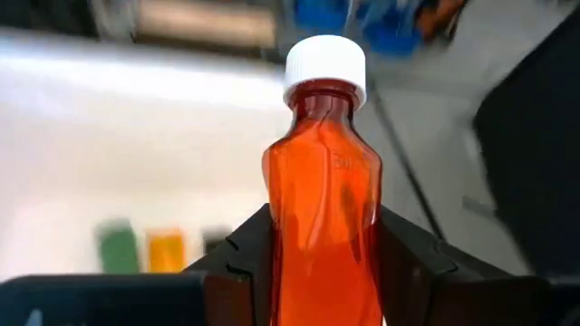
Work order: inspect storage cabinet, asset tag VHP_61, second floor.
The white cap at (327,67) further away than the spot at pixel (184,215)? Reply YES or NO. NO
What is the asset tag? VHP_61
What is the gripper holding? The gripper is holding a translucent orange-red bottle.
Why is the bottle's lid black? The bottle's lid is actually white, not black.
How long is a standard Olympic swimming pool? 50 metres
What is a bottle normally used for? Holding liquids
